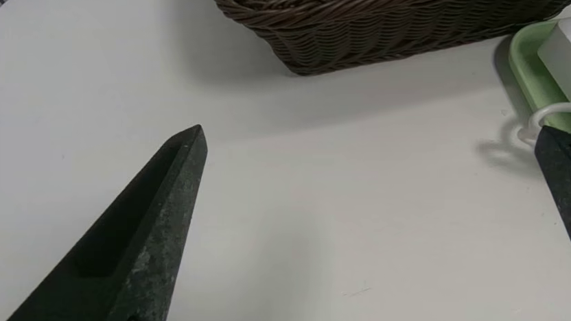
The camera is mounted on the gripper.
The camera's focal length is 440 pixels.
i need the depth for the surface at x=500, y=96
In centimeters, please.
~31.4 cm
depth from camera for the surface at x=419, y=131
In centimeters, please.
~31.0 cm
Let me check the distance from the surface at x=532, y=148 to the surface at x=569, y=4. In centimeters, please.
~15.5 cm
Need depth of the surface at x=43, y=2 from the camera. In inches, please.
~17.2 in
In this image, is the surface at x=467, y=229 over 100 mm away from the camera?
Yes
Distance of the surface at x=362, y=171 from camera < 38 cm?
Yes
